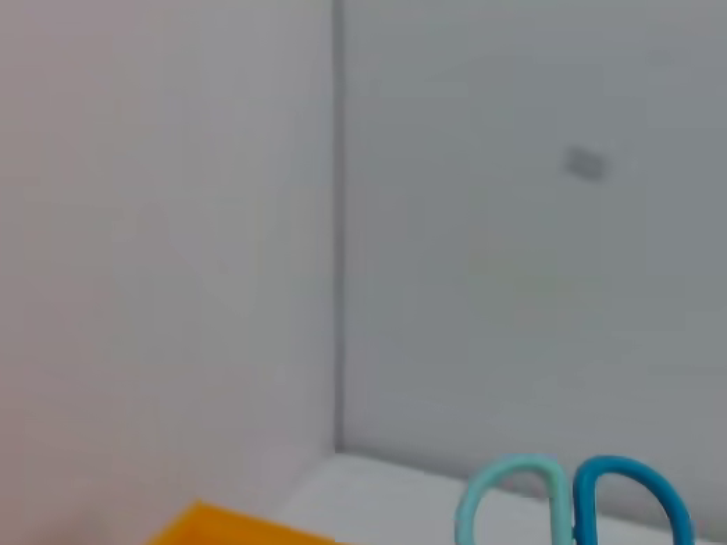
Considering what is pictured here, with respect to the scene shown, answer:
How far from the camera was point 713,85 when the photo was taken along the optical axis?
569 millimetres

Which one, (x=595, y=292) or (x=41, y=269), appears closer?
(x=41, y=269)

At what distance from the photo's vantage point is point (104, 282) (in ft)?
1.481

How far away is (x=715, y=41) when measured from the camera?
56.1cm

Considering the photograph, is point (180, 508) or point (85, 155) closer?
point (85, 155)

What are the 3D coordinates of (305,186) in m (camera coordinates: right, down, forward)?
(-0.046, -0.067, 0.659)

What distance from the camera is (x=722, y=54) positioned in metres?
0.562

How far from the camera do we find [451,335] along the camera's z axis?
2.311 feet

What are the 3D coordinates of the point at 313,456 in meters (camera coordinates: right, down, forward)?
(-0.042, 0.157, 0.724)

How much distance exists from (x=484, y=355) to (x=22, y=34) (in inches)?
17.35

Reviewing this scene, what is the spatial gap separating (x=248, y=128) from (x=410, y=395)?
0.289 metres

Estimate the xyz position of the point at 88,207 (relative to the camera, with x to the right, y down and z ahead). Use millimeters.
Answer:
(-139, -33, 432)

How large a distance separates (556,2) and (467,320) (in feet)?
0.838

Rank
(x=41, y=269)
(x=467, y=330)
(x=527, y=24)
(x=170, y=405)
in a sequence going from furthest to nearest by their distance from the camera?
1. (x=467, y=330)
2. (x=527, y=24)
3. (x=170, y=405)
4. (x=41, y=269)

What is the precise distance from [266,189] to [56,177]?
210 millimetres

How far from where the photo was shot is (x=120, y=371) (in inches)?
18.64

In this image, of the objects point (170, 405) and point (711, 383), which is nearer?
point (170, 405)

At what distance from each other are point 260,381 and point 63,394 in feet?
0.705

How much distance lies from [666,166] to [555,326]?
0.489ft

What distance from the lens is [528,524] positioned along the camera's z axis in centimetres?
62.7

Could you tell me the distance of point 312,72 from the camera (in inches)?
25.29

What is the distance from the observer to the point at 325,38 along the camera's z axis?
65.7 centimetres

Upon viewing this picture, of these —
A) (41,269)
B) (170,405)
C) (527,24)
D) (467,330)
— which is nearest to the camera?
(41,269)
